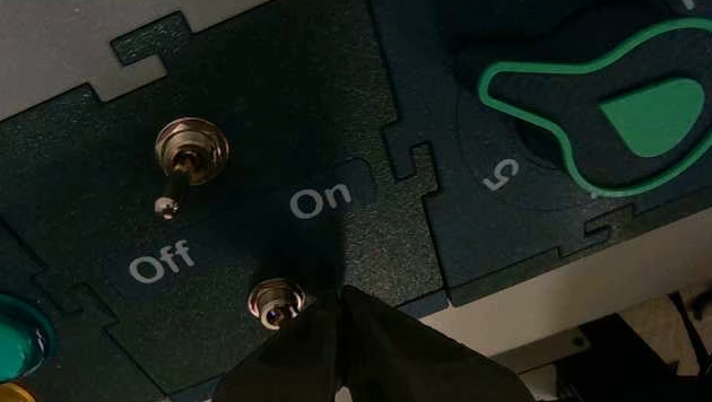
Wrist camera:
Could you estimate how far point (x=589, y=24) is from the camera? Tell me briefly.
Answer:
Maybe 12cm.
Report the depth value at the bottom switch seen at (x=277, y=304). Tell me briefly.
Answer:
Roughly 14cm from the viewpoint.
What is the distance between the camera and point (x=338, y=309)? Tell me briefly.
Answer:
Estimated at 12cm.
Estimate how far point (x=137, y=3) lies from the bottom switch seen at (x=277, y=304) in the physical scene. Tell me briefly.
Answer:
It's about 8cm.
Which one is more distant from the lens: point (x=535, y=227) or point (x=206, y=192)? Tell me briefly.
Answer:
Point (x=535, y=227) is the farther one.
Tell me the distance between point (x=589, y=24) and point (x=338, y=309). Tell me briefly.
Answer:
The distance is about 9cm.
Range to point (x=15, y=154)? Tell me briefly.
Answer:
Approximately 10cm.
I wonder if point (x=137, y=3) is further away from the camera than point (x=442, y=172). Yes or no?
Answer:
no
